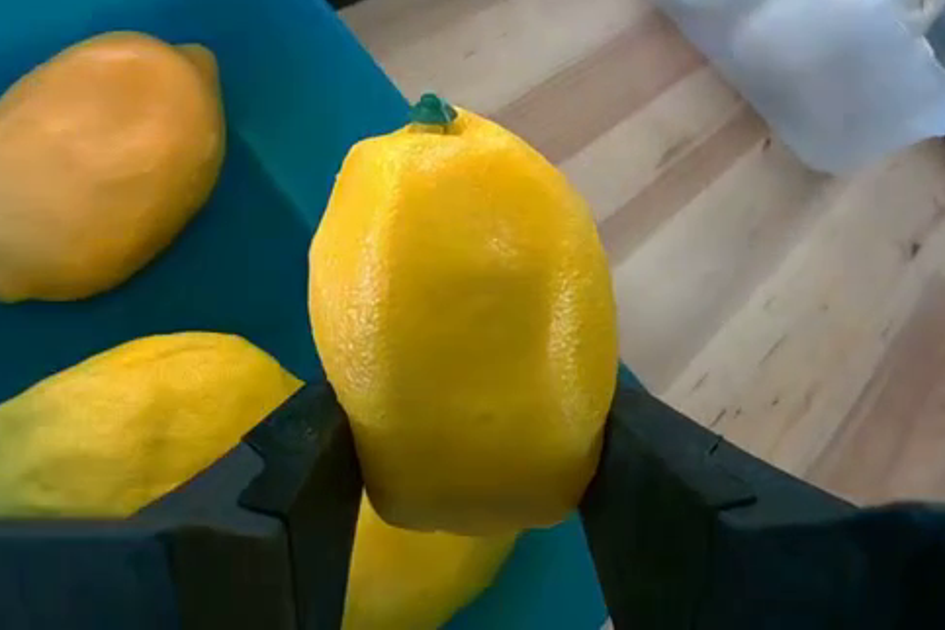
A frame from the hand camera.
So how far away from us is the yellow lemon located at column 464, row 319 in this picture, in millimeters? Roughly 77 millimeters.
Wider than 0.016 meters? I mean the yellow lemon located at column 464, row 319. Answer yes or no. yes
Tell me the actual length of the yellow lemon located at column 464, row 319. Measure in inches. I'd guess 2.3 inches.
